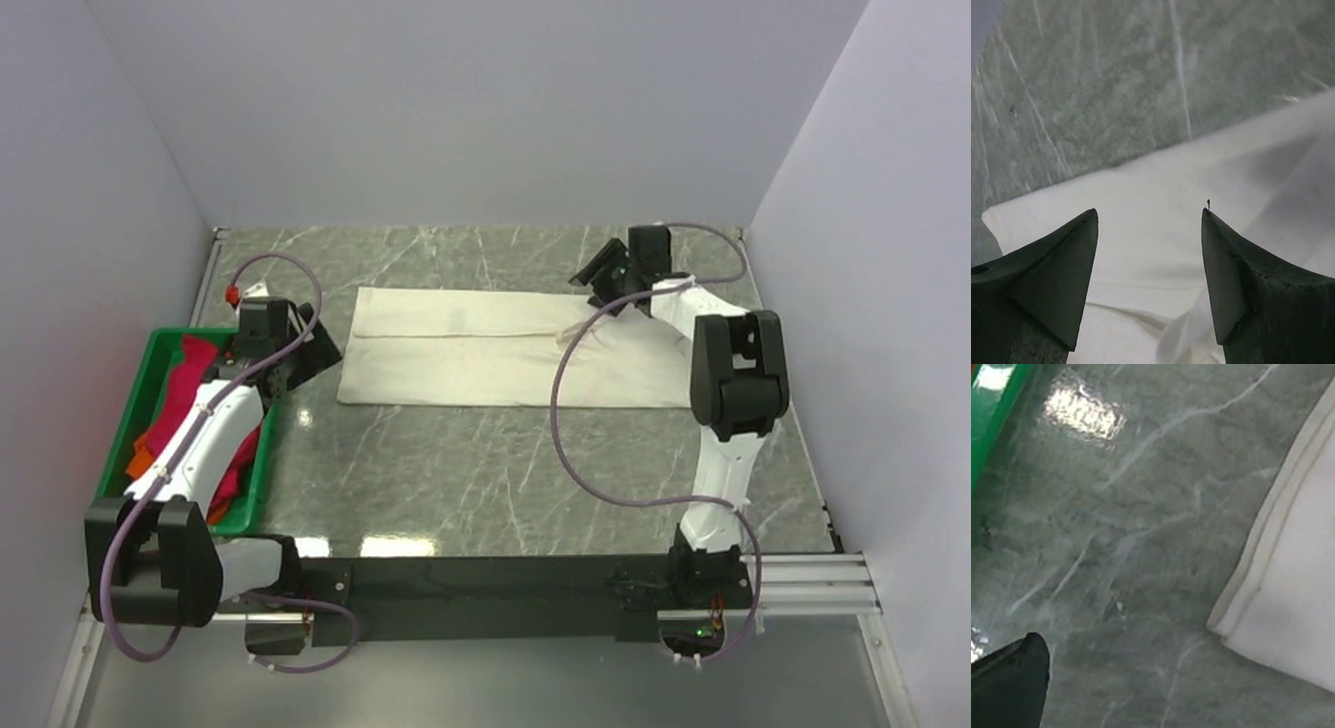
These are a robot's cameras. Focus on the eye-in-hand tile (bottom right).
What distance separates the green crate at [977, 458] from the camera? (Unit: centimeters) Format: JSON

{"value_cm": 18.0}

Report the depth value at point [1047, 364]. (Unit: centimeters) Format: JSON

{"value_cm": 24.1}

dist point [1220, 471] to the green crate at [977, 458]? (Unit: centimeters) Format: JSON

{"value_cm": 10.1}

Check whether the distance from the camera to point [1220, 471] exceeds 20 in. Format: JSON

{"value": false}

